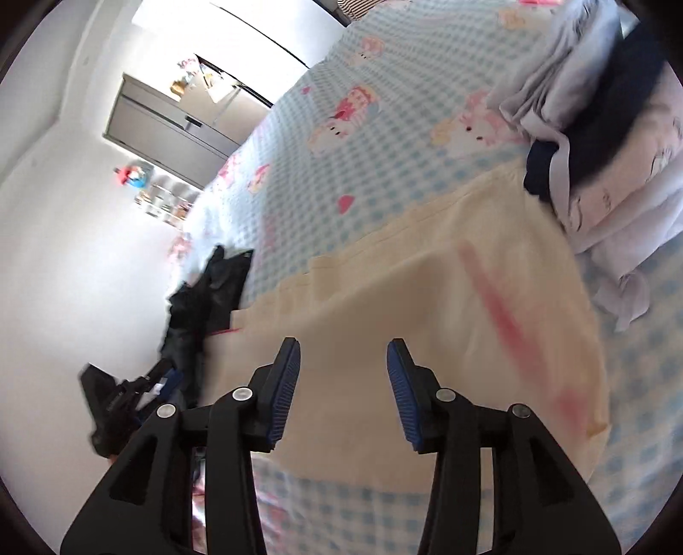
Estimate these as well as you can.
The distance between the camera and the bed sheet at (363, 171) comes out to 15.9 inches.
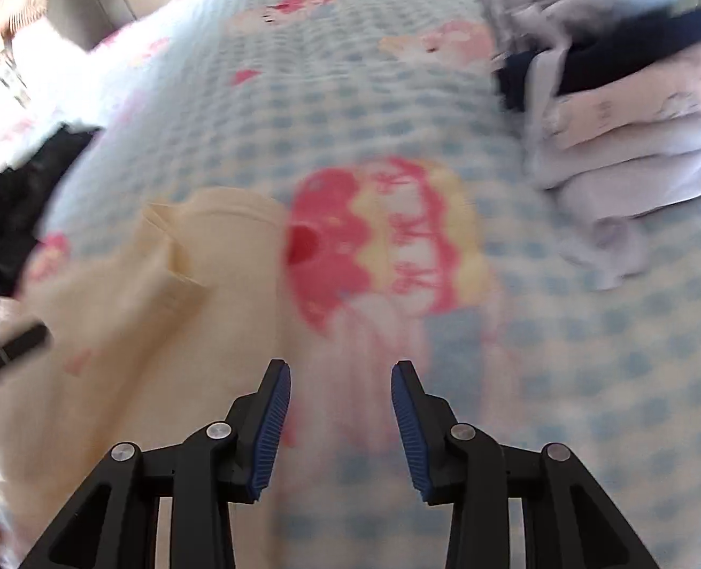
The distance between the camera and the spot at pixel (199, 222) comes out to 5.9 inches.
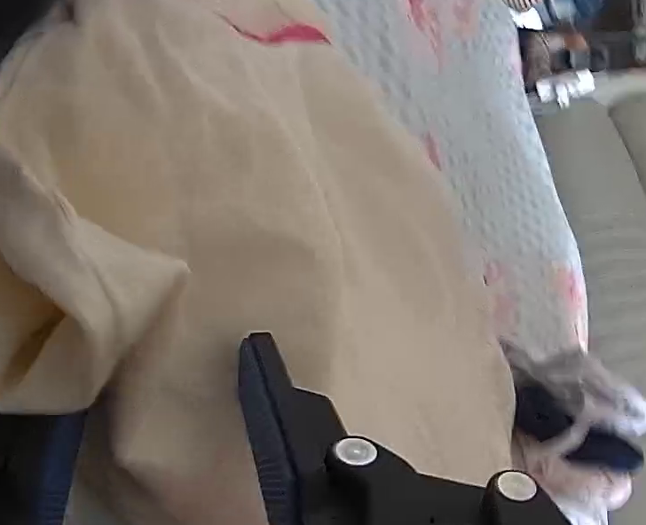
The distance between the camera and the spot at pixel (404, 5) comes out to 22.2 inches.
